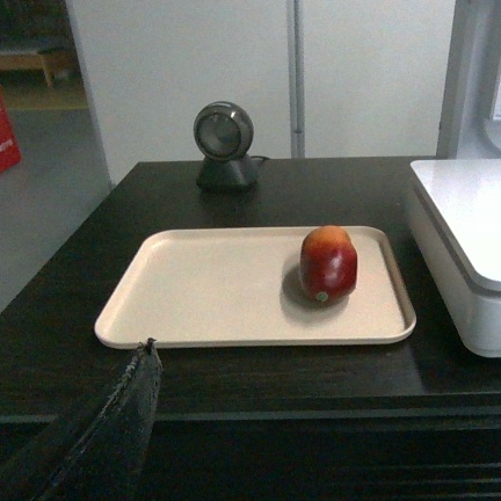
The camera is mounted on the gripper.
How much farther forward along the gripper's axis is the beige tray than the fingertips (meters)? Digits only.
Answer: 0.347
